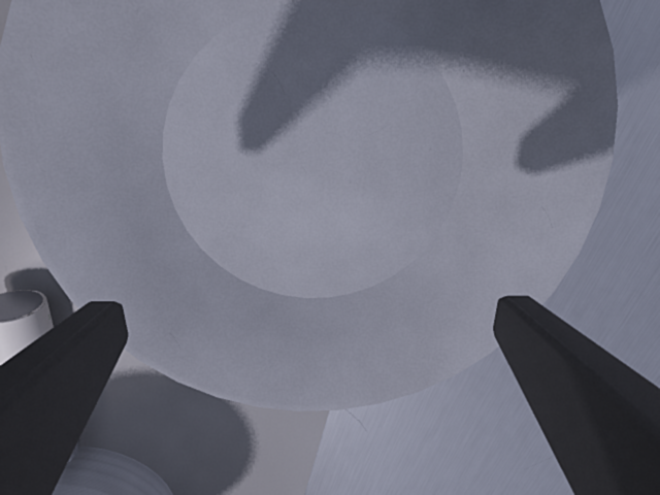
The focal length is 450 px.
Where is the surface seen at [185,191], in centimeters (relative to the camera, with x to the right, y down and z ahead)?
(-4.6, -1.8, 14.3)

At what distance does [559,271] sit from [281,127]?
9.7 centimetres

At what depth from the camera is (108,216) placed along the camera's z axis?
5.38 inches

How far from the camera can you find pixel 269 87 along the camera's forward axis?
13.1cm

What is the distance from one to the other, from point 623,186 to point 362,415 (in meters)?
0.134

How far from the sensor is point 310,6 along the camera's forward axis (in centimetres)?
12.2

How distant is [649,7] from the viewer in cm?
13.0

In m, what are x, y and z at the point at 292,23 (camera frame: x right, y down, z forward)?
(-0.010, -0.062, 0.124)

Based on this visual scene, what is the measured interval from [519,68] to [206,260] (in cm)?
11.2

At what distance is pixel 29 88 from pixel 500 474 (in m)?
0.238

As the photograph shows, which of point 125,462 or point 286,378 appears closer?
point 286,378

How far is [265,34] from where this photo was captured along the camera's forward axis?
0.125 meters

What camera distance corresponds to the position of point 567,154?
0.421 ft

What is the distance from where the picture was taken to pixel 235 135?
13.6 cm

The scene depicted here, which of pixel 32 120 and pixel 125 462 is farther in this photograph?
pixel 125 462

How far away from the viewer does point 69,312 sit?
0.543ft

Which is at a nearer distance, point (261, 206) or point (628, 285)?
point (261, 206)
